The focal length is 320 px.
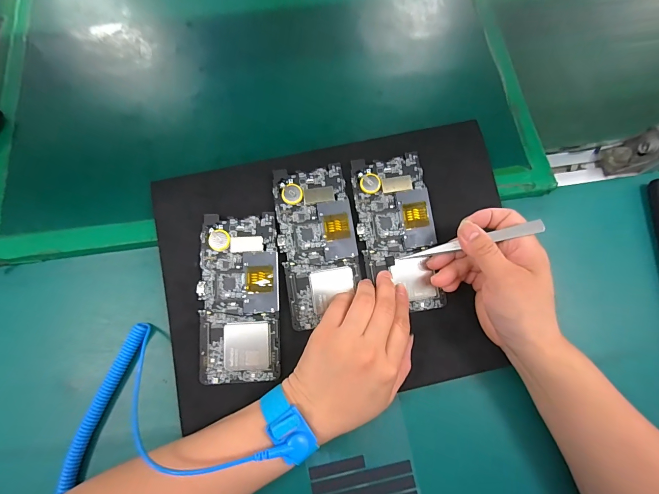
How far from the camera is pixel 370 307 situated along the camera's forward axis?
0.261m

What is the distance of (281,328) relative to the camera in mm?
300

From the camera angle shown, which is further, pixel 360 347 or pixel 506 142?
pixel 506 142

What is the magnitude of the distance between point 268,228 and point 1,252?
259mm

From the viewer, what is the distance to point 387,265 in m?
0.312

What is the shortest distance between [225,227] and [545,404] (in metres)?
0.321

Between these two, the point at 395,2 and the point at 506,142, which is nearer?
the point at 506,142

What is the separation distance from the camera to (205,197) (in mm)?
312

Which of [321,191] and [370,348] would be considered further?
[321,191]

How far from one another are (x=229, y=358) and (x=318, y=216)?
6.14 inches

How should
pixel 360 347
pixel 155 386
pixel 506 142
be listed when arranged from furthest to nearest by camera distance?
1. pixel 506 142
2. pixel 155 386
3. pixel 360 347

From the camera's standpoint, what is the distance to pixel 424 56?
0.719 metres

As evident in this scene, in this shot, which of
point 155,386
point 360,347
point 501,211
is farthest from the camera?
point 155,386

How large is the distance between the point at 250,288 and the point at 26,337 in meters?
0.275

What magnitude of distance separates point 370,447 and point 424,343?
0.106m

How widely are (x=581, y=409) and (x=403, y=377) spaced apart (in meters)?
0.135

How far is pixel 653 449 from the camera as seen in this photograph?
23.2cm

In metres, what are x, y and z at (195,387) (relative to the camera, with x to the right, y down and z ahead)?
(-0.123, 0.130, 0.294)

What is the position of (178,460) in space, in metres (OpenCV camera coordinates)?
(-0.109, 0.153, 0.229)

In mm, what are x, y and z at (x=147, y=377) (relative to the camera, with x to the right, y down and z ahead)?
(-175, 125, 306)

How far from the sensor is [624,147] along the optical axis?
35.2 cm

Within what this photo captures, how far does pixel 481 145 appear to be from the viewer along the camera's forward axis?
33.1cm

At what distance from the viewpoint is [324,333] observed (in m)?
0.259
